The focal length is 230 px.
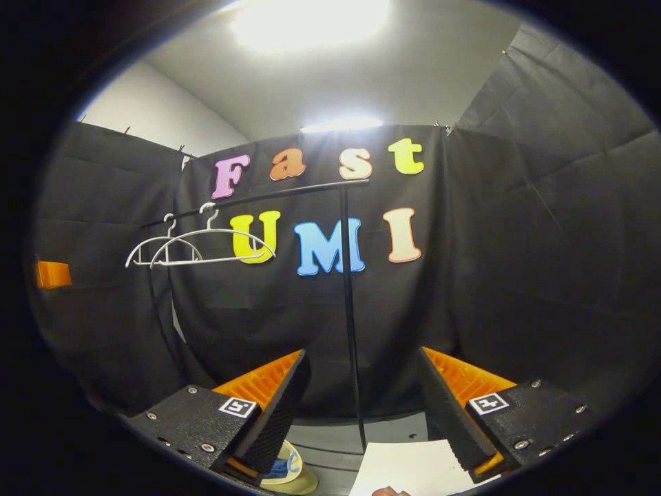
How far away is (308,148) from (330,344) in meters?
1.251

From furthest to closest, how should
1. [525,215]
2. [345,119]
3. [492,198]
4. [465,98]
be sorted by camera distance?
[345,119], [465,98], [492,198], [525,215]

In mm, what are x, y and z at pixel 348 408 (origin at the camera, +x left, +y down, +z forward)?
(-53, 1005, 914)

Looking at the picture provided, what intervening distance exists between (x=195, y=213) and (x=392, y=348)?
106.9 cm

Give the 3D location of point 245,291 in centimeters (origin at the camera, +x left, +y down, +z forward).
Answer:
(46.1, 25.4, 109.8)

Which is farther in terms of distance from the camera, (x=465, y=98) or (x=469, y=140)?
(x=465, y=98)

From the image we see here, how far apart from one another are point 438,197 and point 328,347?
1052 mm

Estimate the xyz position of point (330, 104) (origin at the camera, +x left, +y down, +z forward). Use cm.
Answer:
(9.6, -218.9, 237.6)

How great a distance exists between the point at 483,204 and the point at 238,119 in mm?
3250

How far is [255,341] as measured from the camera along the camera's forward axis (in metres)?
1.042

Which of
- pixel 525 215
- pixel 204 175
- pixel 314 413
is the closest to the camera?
pixel 525 215

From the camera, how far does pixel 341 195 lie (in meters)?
0.478

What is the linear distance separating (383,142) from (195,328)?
5.585ft

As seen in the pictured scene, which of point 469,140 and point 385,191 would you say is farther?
point 385,191

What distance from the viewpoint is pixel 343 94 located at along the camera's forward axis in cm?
215.4

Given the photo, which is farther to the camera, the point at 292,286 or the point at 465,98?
the point at 465,98

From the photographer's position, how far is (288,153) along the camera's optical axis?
1226 mm

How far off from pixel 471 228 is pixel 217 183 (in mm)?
1505

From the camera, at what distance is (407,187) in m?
1.088

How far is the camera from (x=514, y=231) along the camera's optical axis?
1.733 ft

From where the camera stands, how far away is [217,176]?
1.278m

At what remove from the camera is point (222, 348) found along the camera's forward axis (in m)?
1.050

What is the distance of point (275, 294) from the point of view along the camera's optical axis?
1.090 metres
